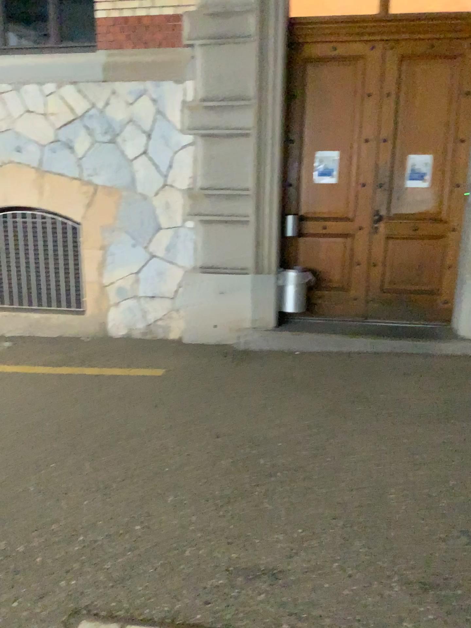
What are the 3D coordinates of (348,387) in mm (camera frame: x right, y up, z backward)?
(886, -627, -4055)

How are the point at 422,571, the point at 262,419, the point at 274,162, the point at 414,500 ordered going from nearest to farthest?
the point at 422,571
the point at 414,500
the point at 262,419
the point at 274,162

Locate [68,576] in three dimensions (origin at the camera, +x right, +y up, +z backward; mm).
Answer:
(-686, -1115, -2156)

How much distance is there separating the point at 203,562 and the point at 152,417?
152cm

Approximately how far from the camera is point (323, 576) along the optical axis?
2.13m

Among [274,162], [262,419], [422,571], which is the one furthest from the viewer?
[274,162]

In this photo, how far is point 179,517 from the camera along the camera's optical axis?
99.3 inches

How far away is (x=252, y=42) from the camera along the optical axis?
4590 millimetres

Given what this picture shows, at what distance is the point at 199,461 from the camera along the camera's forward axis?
3039 millimetres

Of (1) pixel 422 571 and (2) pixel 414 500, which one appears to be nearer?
(1) pixel 422 571

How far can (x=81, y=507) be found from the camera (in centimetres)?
263

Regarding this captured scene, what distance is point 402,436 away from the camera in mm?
3250

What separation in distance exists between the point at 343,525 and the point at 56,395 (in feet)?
8.28

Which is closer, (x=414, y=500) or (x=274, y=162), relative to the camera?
(x=414, y=500)

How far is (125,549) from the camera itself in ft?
7.57

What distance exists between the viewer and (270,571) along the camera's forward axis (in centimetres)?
216

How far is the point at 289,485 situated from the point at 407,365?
213cm

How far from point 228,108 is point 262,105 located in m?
0.35

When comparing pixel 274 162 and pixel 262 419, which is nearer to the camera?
pixel 262 419

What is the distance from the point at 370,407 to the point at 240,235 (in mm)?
2111

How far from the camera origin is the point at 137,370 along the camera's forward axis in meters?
4.57

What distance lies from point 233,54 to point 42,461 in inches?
150

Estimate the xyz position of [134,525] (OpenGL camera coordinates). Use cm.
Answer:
(-47, -103, -247)
